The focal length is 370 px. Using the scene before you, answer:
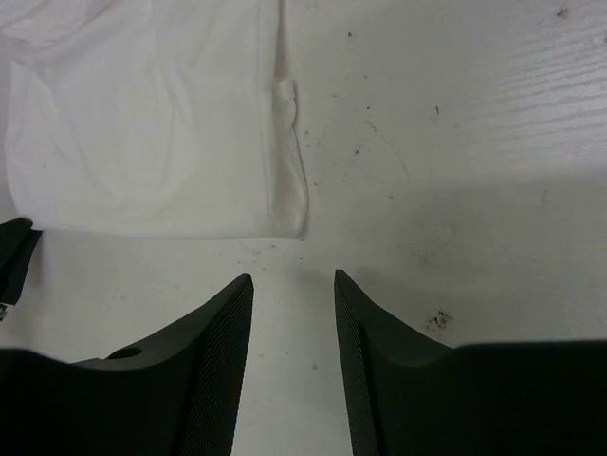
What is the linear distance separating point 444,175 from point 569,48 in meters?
0.051

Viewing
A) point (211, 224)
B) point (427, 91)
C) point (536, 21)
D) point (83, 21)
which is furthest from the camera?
point (83, 21)

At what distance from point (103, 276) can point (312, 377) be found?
208 millimetres

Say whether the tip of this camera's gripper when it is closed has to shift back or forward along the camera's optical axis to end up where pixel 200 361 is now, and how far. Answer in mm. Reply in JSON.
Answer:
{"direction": "back", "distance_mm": 73}

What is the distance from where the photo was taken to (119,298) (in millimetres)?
293

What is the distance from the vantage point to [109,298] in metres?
0.303

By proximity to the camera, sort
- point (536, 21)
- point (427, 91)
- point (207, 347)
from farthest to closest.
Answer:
point (427, 91), point (536, 21), point (207, 347)

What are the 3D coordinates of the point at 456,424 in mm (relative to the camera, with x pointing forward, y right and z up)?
(36, 15, -19)

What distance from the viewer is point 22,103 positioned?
1.140ft

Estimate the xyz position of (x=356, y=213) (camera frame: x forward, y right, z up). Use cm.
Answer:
(15.8, 2.2, 0.8)

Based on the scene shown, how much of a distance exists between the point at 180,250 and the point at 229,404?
5.84 inches

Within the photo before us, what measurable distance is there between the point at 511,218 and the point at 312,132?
8.7 cm

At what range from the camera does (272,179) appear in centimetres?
18.2

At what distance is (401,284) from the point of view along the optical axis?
0.496 ft

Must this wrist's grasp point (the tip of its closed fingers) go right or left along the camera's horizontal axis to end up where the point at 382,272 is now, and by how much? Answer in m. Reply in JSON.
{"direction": "right", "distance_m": 0.037}

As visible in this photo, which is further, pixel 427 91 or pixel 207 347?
pixel 427 91

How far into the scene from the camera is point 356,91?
0.150 meters

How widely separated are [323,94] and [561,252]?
0.106 m

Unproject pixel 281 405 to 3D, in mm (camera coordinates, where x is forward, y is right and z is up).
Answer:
(203, -13, -95)

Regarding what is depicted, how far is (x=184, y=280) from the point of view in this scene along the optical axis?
0.238 m

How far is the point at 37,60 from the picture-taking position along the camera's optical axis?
315 mm

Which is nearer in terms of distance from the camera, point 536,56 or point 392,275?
point 536,56

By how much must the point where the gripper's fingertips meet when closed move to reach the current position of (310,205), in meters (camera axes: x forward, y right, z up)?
(0.022, 0.007, 0.031)

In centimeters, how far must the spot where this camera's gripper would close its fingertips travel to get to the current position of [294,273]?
3.4

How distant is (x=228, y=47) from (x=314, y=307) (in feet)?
0.445

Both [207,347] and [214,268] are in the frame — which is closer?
[207,347]

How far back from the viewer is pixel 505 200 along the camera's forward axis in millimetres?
125
